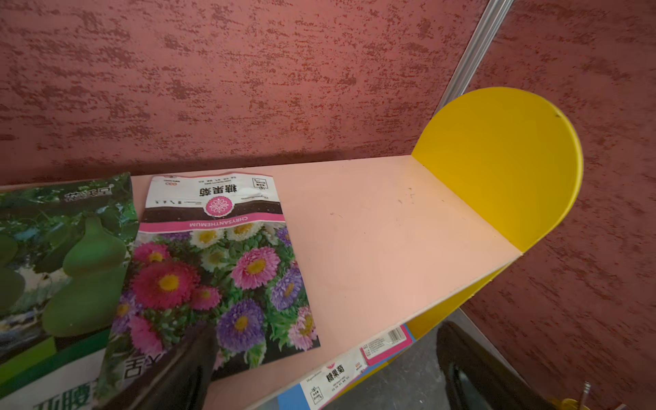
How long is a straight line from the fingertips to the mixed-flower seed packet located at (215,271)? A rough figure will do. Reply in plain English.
I'd put it at 11 cm.
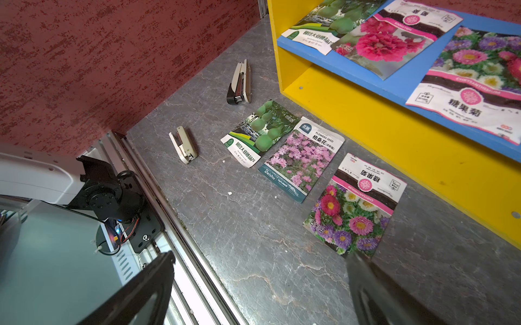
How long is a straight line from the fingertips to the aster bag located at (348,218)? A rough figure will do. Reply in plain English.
I'd put it at 29 cm.
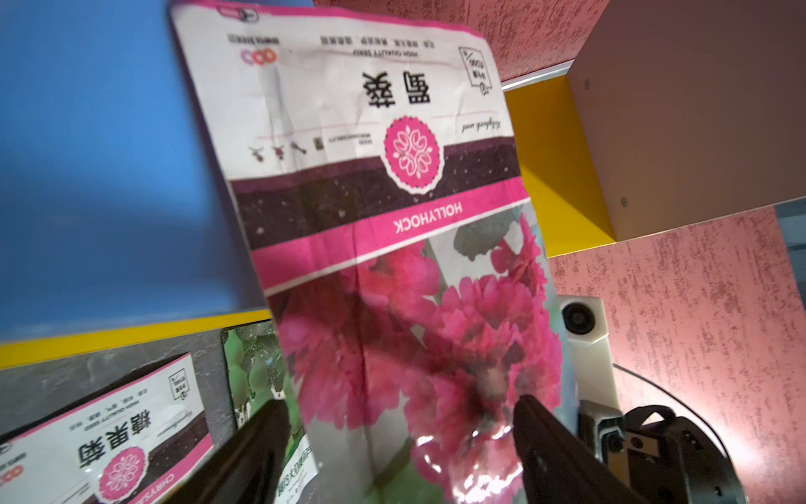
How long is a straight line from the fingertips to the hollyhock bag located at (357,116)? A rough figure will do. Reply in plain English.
I'd put it at 9 cm.
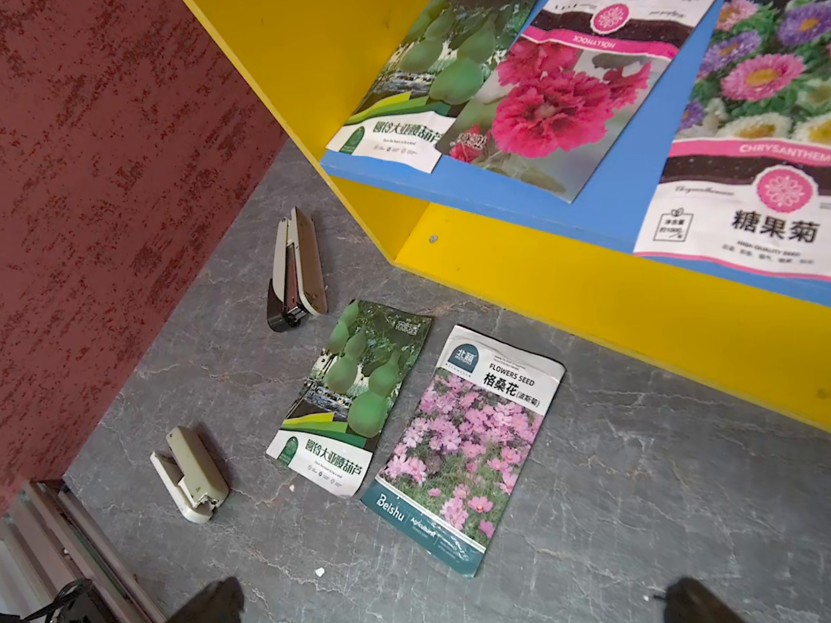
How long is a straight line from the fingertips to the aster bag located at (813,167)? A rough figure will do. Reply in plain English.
I'd put it at 25 cm.
